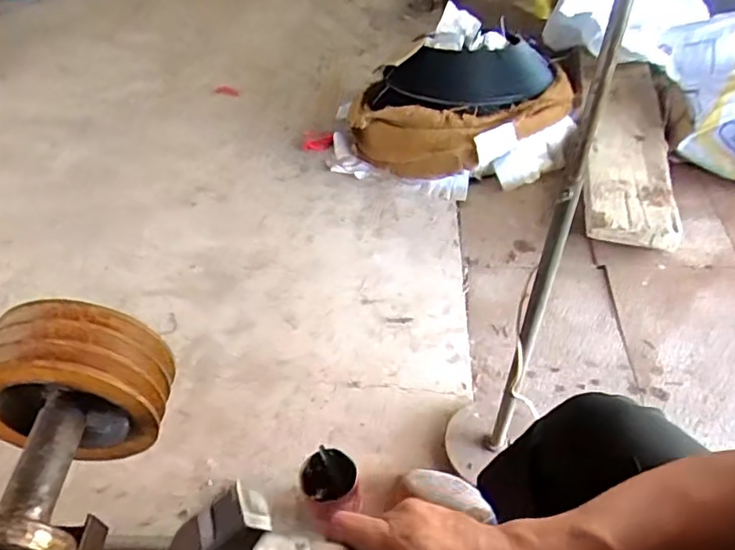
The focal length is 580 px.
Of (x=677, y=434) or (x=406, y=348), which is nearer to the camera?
(x=677, y=434)

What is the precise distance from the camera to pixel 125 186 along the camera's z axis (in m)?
1.568

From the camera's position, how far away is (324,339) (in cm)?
118.9

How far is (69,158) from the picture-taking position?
164.7 centimetres

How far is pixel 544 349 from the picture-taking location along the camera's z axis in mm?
1125

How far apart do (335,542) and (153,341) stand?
0.388 metres

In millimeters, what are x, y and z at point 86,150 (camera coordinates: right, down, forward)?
(-809, -359, 1669)

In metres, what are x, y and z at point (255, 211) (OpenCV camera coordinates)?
(-0.282, -0.160, 1.456)

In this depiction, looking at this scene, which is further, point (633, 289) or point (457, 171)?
point (457, 171)

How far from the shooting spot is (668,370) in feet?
3.528

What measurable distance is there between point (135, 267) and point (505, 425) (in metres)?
0.897

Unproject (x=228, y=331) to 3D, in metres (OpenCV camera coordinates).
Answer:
(-0.292, 0.119, 1.220)

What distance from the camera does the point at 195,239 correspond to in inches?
54.52

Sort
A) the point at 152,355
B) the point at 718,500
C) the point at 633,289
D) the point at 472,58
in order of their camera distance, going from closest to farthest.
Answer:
the point at 718,500
the point at 152,355
the point at 633,289
the point at 472,58

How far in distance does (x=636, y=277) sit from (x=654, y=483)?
3.072ft

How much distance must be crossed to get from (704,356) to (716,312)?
0.124 meters

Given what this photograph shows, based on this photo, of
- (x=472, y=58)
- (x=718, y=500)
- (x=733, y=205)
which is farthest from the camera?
(x=472, y=58)

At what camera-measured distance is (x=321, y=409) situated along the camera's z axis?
1070mm

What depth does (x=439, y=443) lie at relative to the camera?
1.013m

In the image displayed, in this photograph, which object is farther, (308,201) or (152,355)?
(308,201)

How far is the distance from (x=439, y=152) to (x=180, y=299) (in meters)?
0.705

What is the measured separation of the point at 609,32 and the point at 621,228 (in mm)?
829

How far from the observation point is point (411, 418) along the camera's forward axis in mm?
1048
